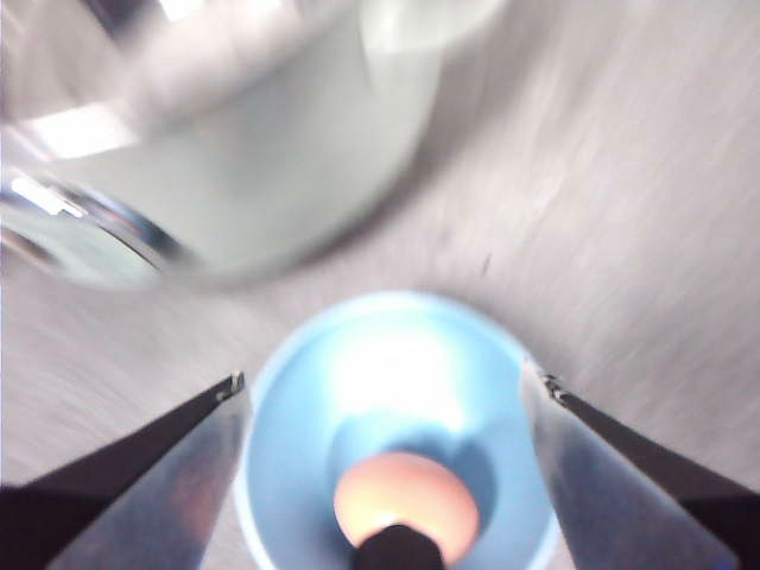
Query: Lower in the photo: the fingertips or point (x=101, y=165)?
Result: In the photo, the fingertips appear lower than point (x=101, y=165).
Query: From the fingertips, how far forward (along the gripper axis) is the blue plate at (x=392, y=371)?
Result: The approach-axis offset between the TCP and the blue plate at (x=392, y=371) is 9.7 centimeters.
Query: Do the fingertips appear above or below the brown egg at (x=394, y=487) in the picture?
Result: In the picture, the fingertips are above the brown egg at (x=394, y=487).
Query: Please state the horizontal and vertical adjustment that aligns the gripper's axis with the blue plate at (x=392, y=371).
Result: The in-plane displacement from the gripper axis to the blue plate at (x=392, y=371) amounts to 0.2 centimeters right and 5.3 centimeters down.
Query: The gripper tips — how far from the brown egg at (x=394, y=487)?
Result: Right now, the brown egg at (x=394, y=487) is 9.1 centimeters from the gripper tips.
